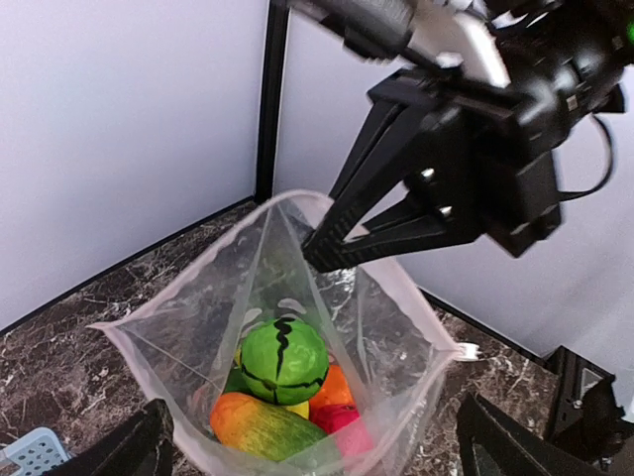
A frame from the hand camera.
What distance separates the spot at (189, 66) from the camera? Tell me briefly. Answer: The distance from the camera to the spot at (189, 66) is 501 millimetres.
Distance of the spot at (225, 58) from the lens? Tell me briefly. Answer: The spot at (225, 58) sits 548 millimetres from the camera.
i need the depth for the spot at (116, 393)
Tell me briefly. Answer: The estimated depth of the spot at (116, 393) from the camera is 354 millimetres.
